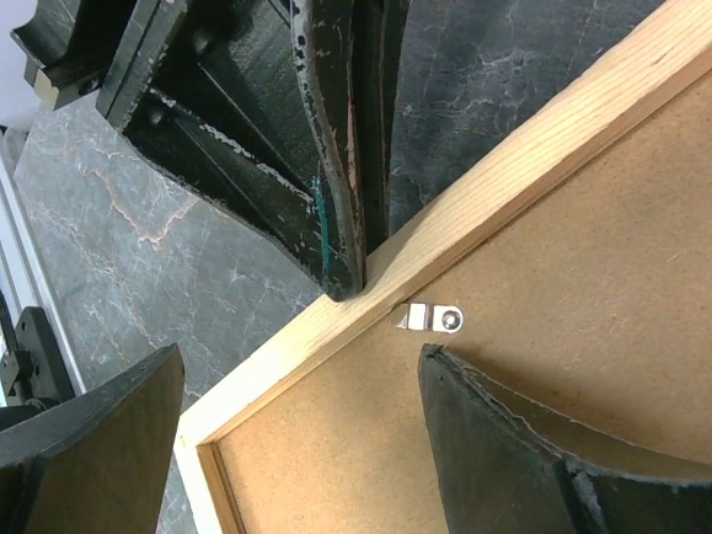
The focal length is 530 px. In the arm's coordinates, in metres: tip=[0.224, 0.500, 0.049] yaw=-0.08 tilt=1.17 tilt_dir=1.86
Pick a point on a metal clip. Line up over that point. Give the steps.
Metal clip: pixel (418, 316)
Going straight down, the gripper lands at: (359, 359)
Offset right in the image ≈ 0.023 m
Offset up in the image ≈ 0.012 m
Image right, in the arm's axes = (cos(yaw), sin(yaw)) = (cos(-0.08), sin(-0.08)) = (0.997, -0.080)
Image up, in the arm's axes = (-sin(yaw), cos(yaw)) = (0.080, 0.997)
Move = offset right × image right + offset up × image up = 0.023 × (0.997, -0.080) + 0.012 × (0.080, 0.997) = (0.024, 0.010) m
New position = tip + move = (0.224, 0.500) + (0.024, 0.010) = (0.248, 0.510) m
Length of the move = √(0.024² + 0.010²) = 0.026 m
Already lined up (within 0.02 m)? 0.026 ≥ 0.02, so no
